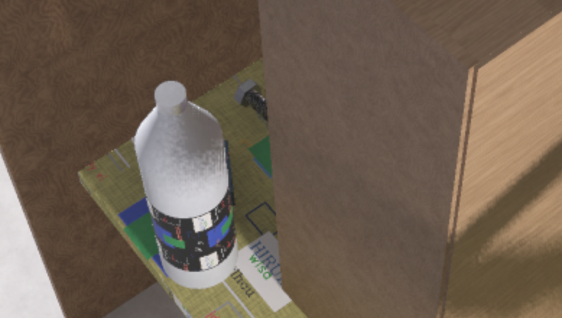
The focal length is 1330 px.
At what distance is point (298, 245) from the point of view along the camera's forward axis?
1.342 meters

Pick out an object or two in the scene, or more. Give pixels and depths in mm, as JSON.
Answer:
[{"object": "bottle", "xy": [187, 190], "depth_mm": 1312}]

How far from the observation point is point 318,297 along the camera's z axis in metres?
1.385

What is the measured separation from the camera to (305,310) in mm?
1451

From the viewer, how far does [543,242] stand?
117.2cm

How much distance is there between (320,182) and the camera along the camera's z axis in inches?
46.73

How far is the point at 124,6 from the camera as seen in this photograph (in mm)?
1895
